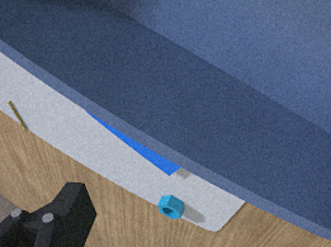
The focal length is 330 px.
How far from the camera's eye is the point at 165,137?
123mm

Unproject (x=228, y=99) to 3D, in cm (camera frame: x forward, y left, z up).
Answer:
(14.5, -2.9, 1.1)

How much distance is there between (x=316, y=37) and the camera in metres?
0.122

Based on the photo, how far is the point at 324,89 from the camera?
13.7 centimetres

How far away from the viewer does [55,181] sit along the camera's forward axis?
1.196 ft

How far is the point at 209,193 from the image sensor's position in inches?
9.38

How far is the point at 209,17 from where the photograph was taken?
0.140 metres

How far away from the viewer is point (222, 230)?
0.901ft

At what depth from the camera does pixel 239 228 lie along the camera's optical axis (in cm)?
26.0

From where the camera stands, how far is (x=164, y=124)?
12.7cm

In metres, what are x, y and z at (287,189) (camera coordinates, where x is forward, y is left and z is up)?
(0.123, -0.048, -0.027)
